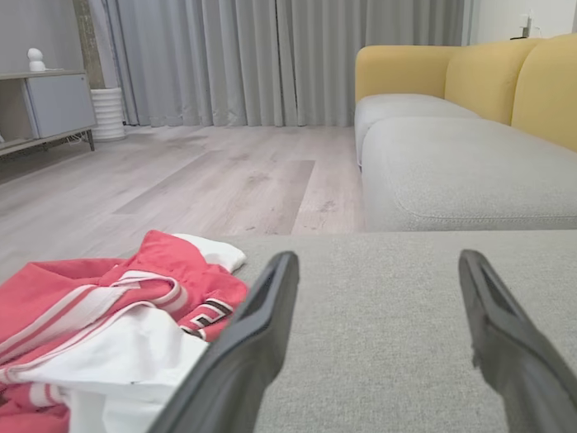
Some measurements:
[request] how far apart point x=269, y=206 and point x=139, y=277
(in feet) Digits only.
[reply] 4.6
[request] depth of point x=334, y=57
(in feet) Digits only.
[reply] 11.9
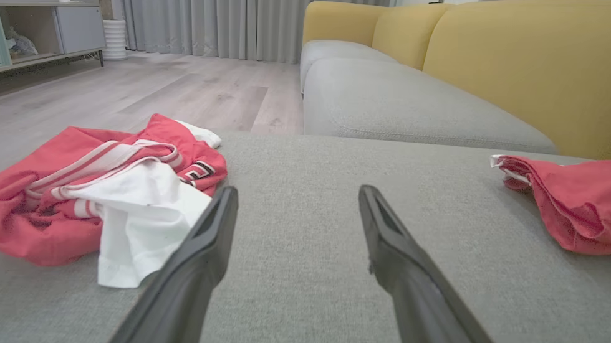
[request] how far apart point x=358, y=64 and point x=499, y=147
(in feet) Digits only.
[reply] 2.6
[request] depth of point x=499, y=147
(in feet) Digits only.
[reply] 2.3
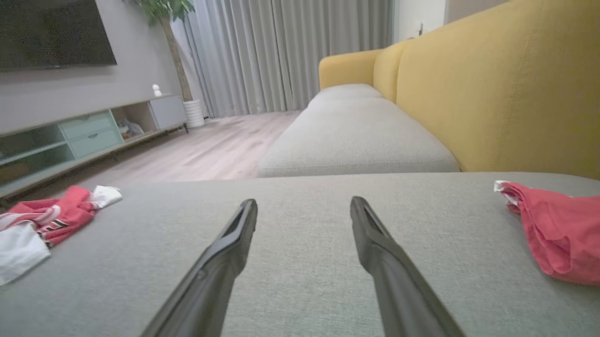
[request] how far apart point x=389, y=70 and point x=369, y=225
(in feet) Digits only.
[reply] 6.0
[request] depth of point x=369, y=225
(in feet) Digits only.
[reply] 0.3
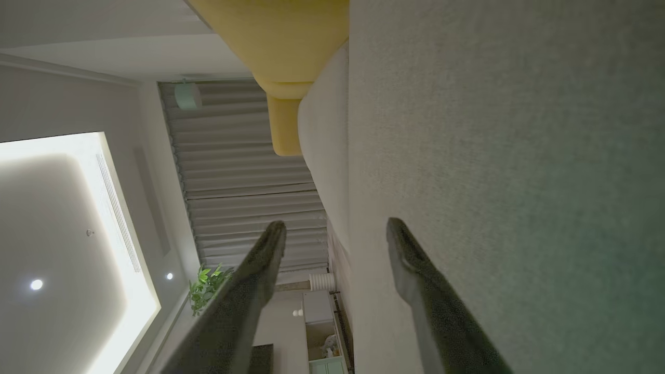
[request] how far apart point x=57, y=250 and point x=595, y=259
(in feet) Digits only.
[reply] 9.9
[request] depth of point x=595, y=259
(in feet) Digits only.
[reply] 0.3
